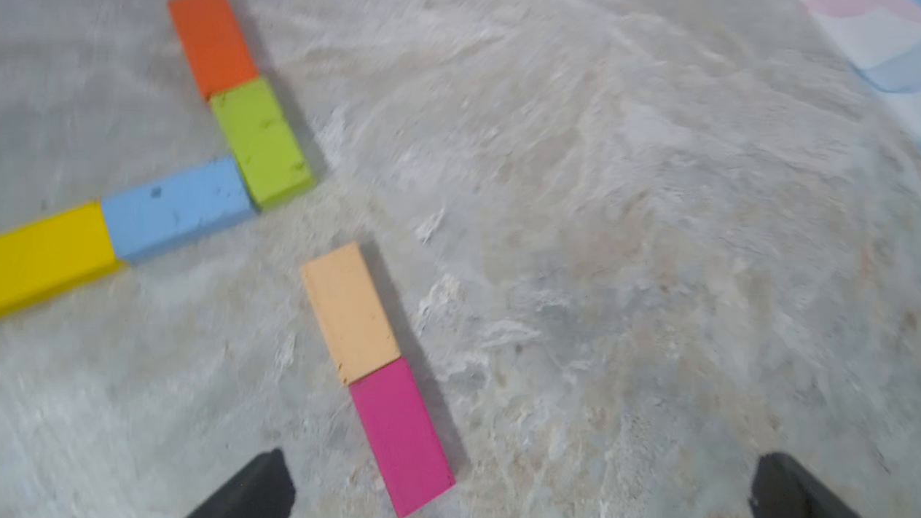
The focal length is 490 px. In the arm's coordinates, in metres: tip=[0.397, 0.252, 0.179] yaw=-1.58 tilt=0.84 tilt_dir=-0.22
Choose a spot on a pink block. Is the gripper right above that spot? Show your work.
Pink block: pixel (404, 440)
Going straight down, the gripper lands at: (456, 428)
Gap right in the image ≈ -0.026 m
Gap up in the image ≈ -0.004 m
Image right, in the arm's axes = (cos(yaw), sin(yaw)) = (cos(-1.58), sin(-1.58)) = (-0.009, -1.000)
Image up, in the arm's axes = (-sin(yaw), cos(yaw)) = (1.000, -0.009)
Move = gap right · image right + gap up · image up = -0.026 · (-0.009, -1.000) + (-0.004) · (1.000, -0.009) = (-0.004, 0.026) m
New position = tip + move = (0.397, 0.252) + (-0.004, 0.026) = (0.393, 0.278) m
Length of the move = √((-0.004)² + 0.026²) = 0.026 m
Lined up (within 0.02 m)? 0.026 ≥ 0.02, so no
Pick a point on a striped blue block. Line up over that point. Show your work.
Striped blue block: pixel (194, 203)
Going straight down, the gripper lands at: (456, 428)
Gap right in the image ≈ -0.135 m
Gap up in the image ≈ 0.095 m
Image right, in the arm's axes = (cos(yaw), sin(yaw)) = (cos(-1.58), sin(-1.58)) = (-0.009, -1.000)
Image up, in the arm's axes = (-sin(yaw), cos(yaw)) = (1.000, -0.009)
Move = gap right · image right + gap up · image up = -0.135 · (-0.009, -1.000) + 0.095 · (1.000, -0.009) = (0.096, 0.134) m
New position = tip + move = (0.397, 0.252) + (0.096, 0.134) = (0.493, 0.386) m
Length of the move = √(0.096² + 0.134²) = 0.165 m
Already lined up (within 0.02 m)? 0.165 ≥ 0.02, so no
